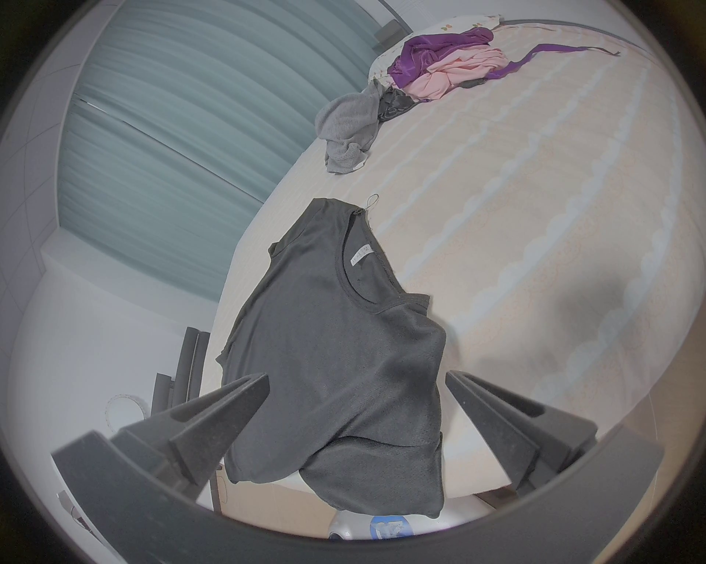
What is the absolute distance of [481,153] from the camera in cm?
16.9

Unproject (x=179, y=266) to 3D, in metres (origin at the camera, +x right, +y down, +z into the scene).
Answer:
(-2.000, -0.186, 1.732)

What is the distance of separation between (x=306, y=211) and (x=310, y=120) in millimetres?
1279

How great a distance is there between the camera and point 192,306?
1.982 metres

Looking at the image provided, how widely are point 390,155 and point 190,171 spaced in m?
1.769

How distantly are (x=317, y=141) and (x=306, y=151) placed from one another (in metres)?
0.100

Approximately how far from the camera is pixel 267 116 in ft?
3.403

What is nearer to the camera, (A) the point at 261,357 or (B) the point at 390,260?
(B) the point at 390,260

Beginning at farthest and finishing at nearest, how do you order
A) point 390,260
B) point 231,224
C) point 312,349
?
point 231,224, point 312,349, point 390,260

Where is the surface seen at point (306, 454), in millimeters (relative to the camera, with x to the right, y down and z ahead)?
(-52, 195, 166)

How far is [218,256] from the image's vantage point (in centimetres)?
181.4

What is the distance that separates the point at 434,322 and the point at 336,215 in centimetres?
24.9

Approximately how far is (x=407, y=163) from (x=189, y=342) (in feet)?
8.605

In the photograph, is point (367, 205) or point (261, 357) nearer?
point (367, 205)

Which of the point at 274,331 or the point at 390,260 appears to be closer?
the point at 390,260

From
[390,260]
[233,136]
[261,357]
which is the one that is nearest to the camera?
[390,260]

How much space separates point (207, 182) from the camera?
1.244m

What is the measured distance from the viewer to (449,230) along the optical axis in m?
0.172

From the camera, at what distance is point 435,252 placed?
17.5 cm

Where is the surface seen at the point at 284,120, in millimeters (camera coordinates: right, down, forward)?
(-500, -1185, 1089)

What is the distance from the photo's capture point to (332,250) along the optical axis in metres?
0.296

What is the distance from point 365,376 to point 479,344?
0.099 m

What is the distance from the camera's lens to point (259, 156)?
1.237 metres
